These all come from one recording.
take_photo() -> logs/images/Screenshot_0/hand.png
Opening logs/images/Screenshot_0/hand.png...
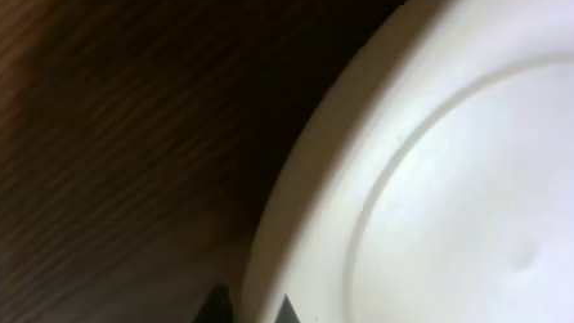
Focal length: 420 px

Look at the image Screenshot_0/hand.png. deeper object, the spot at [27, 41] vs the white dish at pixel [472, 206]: The white dish at pixel [472, 206].
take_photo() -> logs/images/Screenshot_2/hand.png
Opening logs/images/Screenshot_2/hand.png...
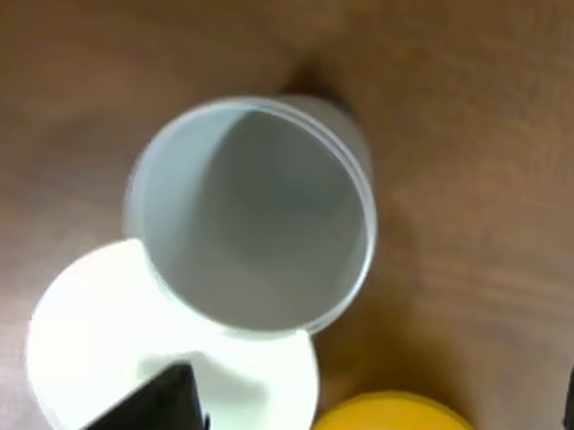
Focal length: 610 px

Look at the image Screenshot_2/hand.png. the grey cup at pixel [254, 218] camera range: 273 millimetres.
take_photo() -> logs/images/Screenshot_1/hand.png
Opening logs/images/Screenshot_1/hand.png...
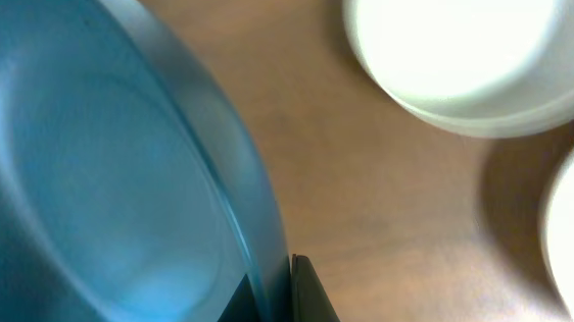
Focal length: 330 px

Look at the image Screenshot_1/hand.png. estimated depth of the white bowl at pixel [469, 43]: 309 millimetres.
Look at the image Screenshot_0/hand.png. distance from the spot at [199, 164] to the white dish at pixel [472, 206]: 70 millimetres.
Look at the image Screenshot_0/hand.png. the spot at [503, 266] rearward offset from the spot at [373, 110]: 27 millimetres.
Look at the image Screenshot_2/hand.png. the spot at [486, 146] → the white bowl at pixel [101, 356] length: 206 millimetres.
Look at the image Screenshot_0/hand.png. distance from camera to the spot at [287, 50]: 93 millimetres.
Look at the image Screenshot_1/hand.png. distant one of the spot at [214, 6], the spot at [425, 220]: The spot at [214, 6].
